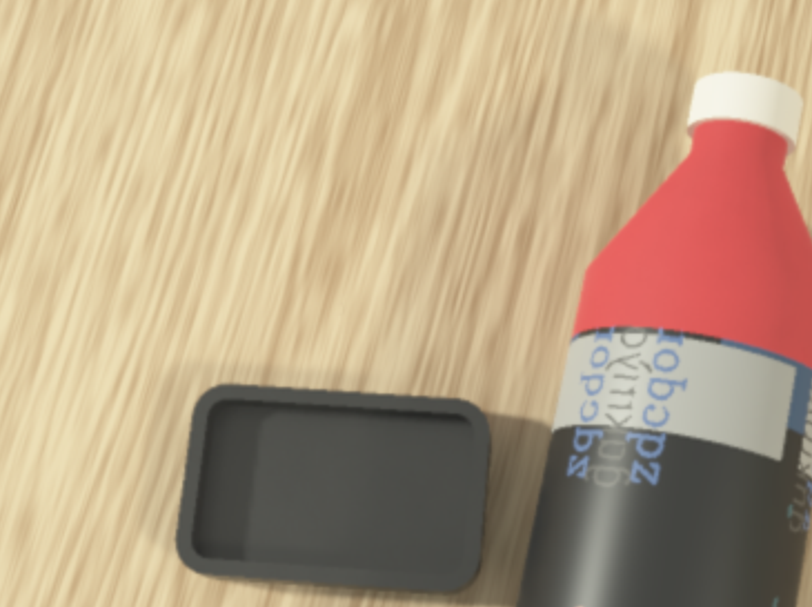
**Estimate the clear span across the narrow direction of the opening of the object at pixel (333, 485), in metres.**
0.043

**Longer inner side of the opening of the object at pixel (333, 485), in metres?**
0.073

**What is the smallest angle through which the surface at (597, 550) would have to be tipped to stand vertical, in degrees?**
60

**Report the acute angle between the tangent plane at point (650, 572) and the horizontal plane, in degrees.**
6

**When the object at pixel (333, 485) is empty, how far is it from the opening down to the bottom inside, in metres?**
0.009

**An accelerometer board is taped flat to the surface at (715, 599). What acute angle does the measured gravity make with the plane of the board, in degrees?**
69

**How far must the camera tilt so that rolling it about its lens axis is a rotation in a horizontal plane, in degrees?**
16

